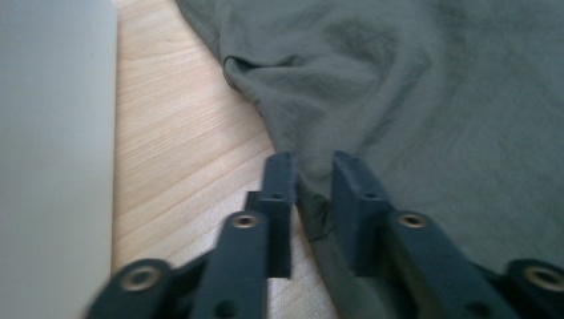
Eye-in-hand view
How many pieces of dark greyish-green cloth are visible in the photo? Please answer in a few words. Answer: One piece of cloth.
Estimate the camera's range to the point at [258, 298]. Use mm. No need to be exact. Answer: 46
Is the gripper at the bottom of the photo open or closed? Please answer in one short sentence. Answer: The gripper is open, with a gap between its fingers.
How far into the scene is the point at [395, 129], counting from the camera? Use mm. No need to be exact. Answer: 138
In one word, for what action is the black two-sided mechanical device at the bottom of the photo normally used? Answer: Gripping
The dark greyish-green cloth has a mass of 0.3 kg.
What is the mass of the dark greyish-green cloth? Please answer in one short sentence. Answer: The mass of the cloth is 0.3 kg.
